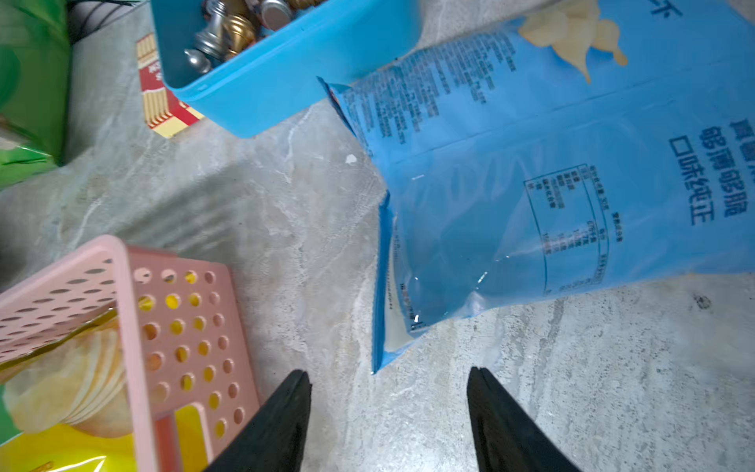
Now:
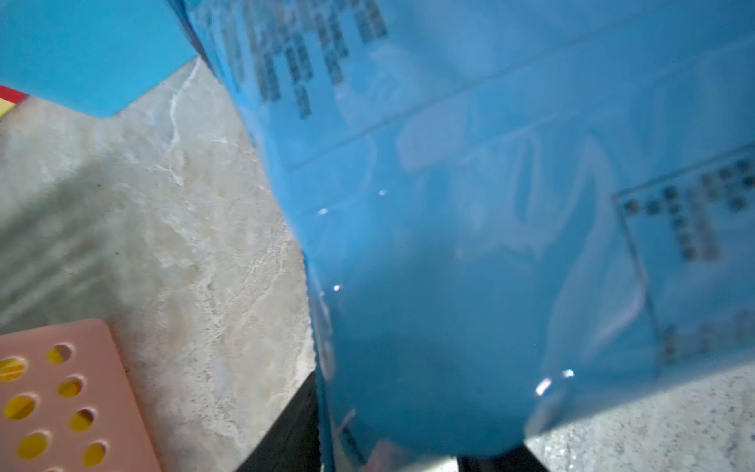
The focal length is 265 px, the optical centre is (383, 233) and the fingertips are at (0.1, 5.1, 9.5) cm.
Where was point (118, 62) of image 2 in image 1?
[266, 108]
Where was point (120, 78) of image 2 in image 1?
[264, 116]
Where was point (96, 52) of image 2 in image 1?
[258, 102]
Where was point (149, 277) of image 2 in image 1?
[260, 240]
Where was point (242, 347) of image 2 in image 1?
[318, 290]
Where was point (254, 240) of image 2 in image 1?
[334, 221]
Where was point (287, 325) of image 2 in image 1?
[350, 278]
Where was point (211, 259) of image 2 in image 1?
[304, 231]
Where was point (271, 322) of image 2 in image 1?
[339, 275]
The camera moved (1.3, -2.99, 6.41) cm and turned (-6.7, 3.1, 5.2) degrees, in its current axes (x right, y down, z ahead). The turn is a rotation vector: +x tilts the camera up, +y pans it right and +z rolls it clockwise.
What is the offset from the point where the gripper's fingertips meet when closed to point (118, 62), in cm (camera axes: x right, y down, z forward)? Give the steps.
Same point in image 1: (266, 108)
Lens distortion: small
Corrected for the turn = (266, 108) rotated by (6.7, -3.1, -5.2) degrees = (227, 77)
Parallax in x = 227 - 118 = 109 px
Pixels from centre = 227 - 383 = -156 px
Depth = (focal length * move right - pixels from centre * move ahead) / parallax = (265 * 1.3 - (-156) * 6.41) / 109 = (344.5 - (-999.96)) / 109 = 1344.46 / 109 = 12.3 cm
Right of the camera ~ -12.4 cm
Down from the camera ~ -7.4 cm
From the fingertips = (right, down, depth) - fingertips = (-12.4, -7.4, 12.3) - (0.1, 5.1, 9.5) = (-12.5, -12.5, 2.8) cm
Between the fingers? no
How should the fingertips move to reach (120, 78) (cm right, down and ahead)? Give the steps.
Same point in image 1: (264, 116)
Lens distortion: small
Corrected for the turn = (264, 116) rotated by (6.7, -3.1, -5.2) degrees = (226, 86)
Parallax in x = 226 - 120 = 106 px
Pixels from centre = 226 - 383 = -157 px
Depth = (focal length * move right - pixels from centre * move ahead) / parallax = (265 * 1.3 - (-157) * 6.41) / 106 = (344.5 - (-1006.37)) / 106 = 1350.87 / 106 = 12.7 cm
Right of the camera ~ -12.7 cm
Down from the camera ~ -6.9 cm
From the fingertips = (right, down, depth) - fingertips = (-12.7, -6.9, 12.7) - (0.1, 5.1, 9.5) = (-12.8, -12.0, 3.2) cm
Between the fingers? no
